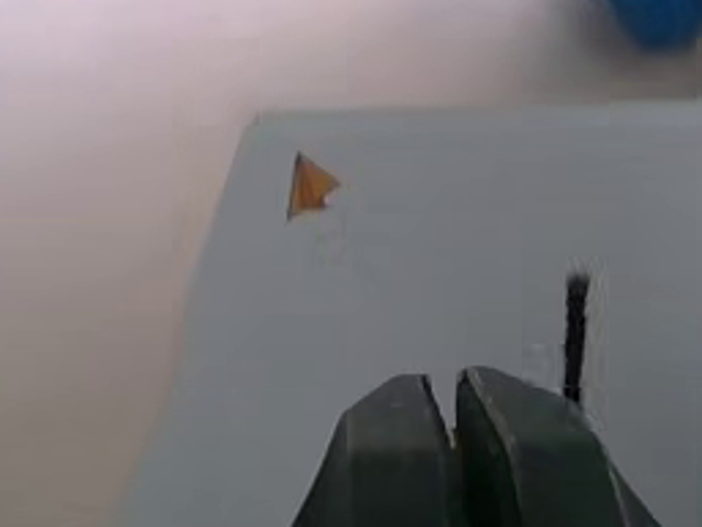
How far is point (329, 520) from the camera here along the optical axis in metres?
0.073

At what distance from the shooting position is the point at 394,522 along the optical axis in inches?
2.74

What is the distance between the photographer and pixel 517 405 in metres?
0.084

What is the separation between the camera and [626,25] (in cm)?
39.6

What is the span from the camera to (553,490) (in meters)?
0.071

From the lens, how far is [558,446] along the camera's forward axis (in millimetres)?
76

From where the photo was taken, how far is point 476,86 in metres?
0.397

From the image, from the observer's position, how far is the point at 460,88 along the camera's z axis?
397 millimetres
